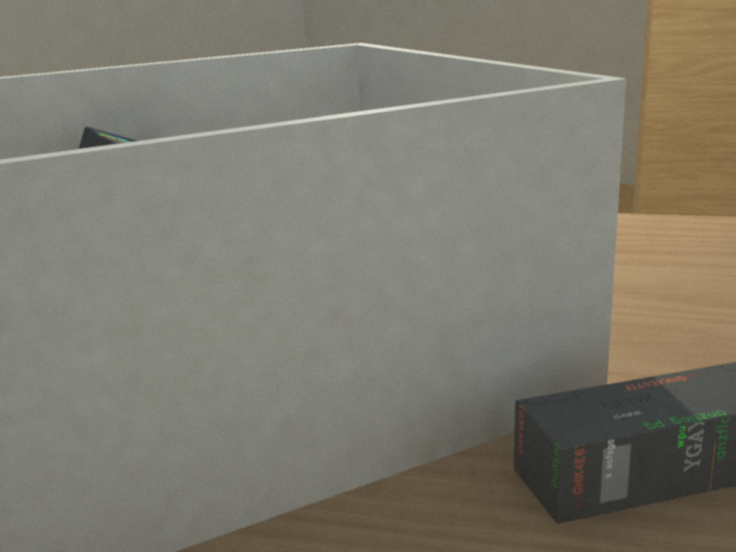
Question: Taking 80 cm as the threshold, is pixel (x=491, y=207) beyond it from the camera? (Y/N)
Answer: N.

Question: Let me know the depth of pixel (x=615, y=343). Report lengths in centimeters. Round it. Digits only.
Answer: 53

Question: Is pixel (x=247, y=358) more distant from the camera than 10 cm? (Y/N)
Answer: Y.

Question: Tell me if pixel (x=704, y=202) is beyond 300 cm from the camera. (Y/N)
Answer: N.

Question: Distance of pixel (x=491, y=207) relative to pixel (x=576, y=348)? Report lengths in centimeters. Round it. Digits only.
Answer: 10

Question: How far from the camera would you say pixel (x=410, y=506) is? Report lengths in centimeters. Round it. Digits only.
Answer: 38

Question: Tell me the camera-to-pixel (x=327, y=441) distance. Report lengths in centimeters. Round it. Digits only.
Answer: 38

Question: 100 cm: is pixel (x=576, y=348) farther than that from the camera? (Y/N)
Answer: N.

